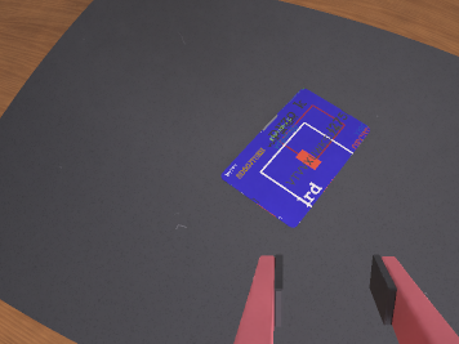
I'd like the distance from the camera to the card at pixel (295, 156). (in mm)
243 mm
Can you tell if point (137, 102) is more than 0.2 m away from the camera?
yes
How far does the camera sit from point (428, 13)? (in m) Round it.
0.31 m
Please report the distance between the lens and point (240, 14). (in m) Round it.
0.31 m
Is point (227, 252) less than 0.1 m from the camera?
no
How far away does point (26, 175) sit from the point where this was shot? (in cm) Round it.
25 cm
